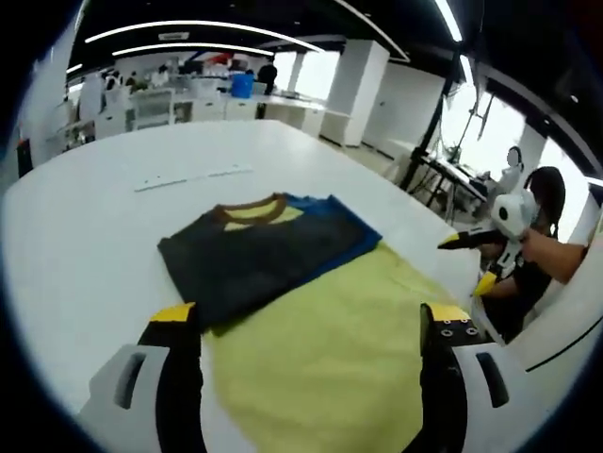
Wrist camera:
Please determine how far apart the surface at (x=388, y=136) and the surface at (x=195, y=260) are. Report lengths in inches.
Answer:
194.3 in
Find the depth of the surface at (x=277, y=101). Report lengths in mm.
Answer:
The camera is 2413 mm from the surface at (x=277, y=101).
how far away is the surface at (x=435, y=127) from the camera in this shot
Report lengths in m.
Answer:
That's 0.643 m.
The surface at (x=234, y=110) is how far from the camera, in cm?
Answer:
Roughly 195.7 cm.
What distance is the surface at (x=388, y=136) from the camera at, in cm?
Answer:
Around 419.7 cm.
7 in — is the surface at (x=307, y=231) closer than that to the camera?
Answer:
no
